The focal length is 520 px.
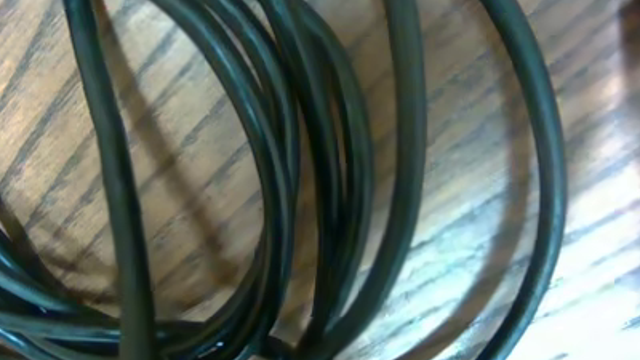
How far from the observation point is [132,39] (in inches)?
3.82

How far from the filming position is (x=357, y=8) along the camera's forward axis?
0.094 m

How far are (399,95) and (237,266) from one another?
0.049 metres

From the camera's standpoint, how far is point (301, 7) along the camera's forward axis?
0.090m

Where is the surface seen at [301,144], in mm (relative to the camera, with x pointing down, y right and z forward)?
(-6, -4, 97)

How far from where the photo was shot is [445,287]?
0.109m

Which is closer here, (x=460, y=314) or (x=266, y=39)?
(x=266, y=39)

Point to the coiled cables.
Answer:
[226,148]

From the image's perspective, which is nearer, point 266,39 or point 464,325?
point 266,39

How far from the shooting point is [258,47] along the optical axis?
0.292 feet

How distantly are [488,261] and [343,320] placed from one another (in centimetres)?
3.3

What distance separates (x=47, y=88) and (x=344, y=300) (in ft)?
0.241

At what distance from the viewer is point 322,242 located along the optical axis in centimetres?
9.7

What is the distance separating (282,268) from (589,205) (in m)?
0.058

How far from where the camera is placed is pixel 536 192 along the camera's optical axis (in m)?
0.102

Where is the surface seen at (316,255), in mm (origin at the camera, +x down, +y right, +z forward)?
(15, -1, 107)

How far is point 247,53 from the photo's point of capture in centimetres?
9.1
